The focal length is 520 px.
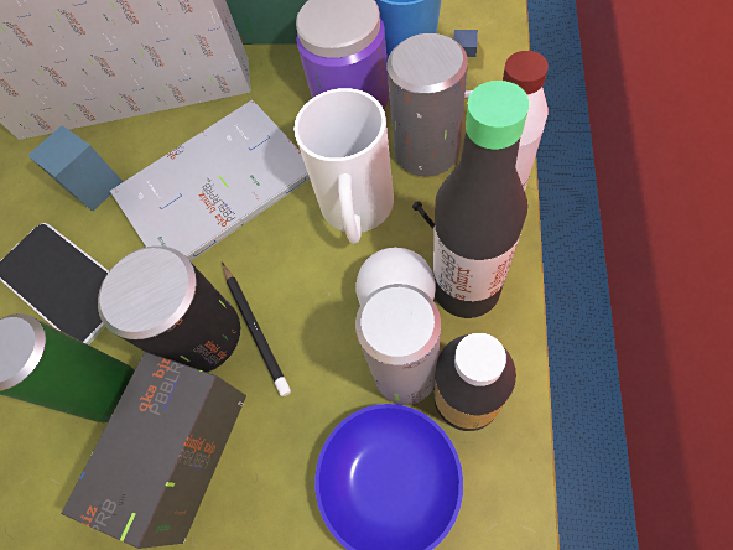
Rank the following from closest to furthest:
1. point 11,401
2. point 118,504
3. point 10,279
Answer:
point 118,504
point 11,401
point 10,279

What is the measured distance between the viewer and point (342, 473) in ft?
1.327

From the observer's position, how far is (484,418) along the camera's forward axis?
1.190 ft

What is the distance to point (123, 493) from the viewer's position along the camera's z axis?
0.354 meters

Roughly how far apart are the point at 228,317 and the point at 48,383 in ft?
0.449

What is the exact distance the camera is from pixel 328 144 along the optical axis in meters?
0.482

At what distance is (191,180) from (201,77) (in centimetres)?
12.0

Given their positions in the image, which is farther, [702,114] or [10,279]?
[702,114]

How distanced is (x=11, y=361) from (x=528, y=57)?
0.409 meters

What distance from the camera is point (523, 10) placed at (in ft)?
1.977

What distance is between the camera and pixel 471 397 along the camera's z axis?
0.331 meters

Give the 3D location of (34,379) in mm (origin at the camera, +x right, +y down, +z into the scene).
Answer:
(-218, 69, 340)

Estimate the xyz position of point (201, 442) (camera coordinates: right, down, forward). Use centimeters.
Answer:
(-12.3, 12.5, 38.6)

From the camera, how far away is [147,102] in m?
0.582

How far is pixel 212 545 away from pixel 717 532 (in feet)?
2.200

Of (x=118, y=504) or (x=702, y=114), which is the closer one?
(x=118, y=504)

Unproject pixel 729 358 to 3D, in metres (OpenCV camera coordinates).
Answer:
(0.474, 0.109, 0.682)

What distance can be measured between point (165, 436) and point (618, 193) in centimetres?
105.8

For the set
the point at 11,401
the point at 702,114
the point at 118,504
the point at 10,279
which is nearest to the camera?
the point at 118,504

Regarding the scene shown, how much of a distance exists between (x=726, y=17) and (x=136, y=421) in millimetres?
874

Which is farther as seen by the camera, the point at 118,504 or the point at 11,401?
the point at 11,401

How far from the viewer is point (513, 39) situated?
0.586m

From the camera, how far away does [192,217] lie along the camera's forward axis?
1.698ft
